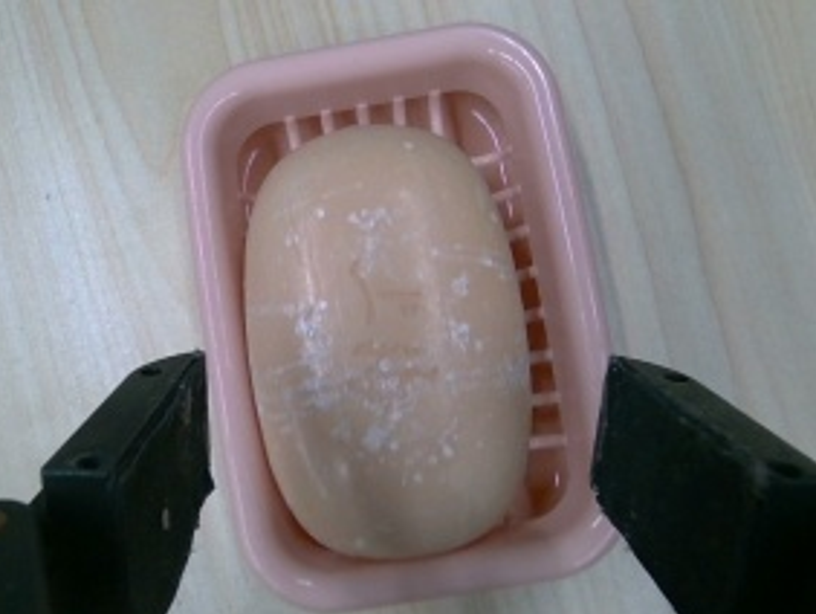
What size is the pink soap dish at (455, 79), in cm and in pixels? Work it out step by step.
Real size ≈ 11.5 cm
Opposite edges: (357, 44), (441, 593)
Size in the image = √((441 − 357)² + (593 − 44)²) = 555 px
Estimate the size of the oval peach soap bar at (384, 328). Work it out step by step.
Real size ≈ 8.7 cm
Opposite edges: (359, 127), (413, 555)
Size in the image = √((413 − 359)² + (555 − 127)²) = 431 px
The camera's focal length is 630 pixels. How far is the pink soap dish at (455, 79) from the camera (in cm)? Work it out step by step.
Distance = focal length × real size ÷ size in the image = 630 × 11.5 ÷ 555 = 13.1 cm
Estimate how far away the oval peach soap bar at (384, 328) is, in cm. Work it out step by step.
Distance = focal length × real size ÷ size in the image = 630 × 8.7 ÷ 431 = 12.7 cm
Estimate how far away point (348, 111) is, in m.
0.139
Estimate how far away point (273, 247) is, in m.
0.127
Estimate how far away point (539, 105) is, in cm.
13.0
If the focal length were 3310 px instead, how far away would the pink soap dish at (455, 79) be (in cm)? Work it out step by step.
Distance = focal length × real size ÷ size in the image = 3310 × 11.5 ÷ 555 = 68.6 cm
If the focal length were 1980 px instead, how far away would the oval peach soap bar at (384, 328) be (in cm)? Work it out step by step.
Distance = focal length × real size ÷ size in the image = 1980 × 8.7 ÷ 431 = 40.0 cm
